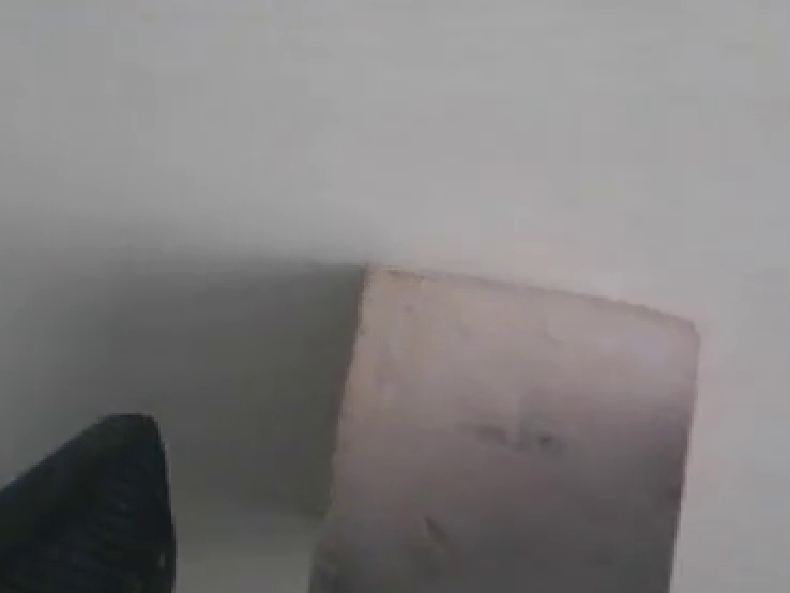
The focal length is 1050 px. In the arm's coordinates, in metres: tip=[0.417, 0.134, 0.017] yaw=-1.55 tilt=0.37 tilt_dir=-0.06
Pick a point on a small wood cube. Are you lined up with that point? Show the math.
Small wood cube: at (517, 420)
Where the gripper would land: (524, 488)
Error right in the image: about -0.001 m
Error up in the image: about 0.008 m
Image right, in the arm's axes = (cos(yaw), sin(yaw)) = (cos(-1.55), sin(-1.55)) = (0.021, -1.000)
Image up, in the arm's axes = (-sin(yaw), cos(yaw)) = (1.000, 0.021)
Move = error right * image right + error up * image up = -0.001 * (0.021, -1.000) + 0.008 * (1.000, 0.021) = (0.008, 0.001) m
New position = tip + move = (0.417, 0.134) + (0.008, 0.001) = (0.425, 0.135) m
Length of the move = sqrt(0.008^2 + 0.001^2) = 0.008 m
Lined up (within 0.02 m)? 0.008 < 0.02, so yes
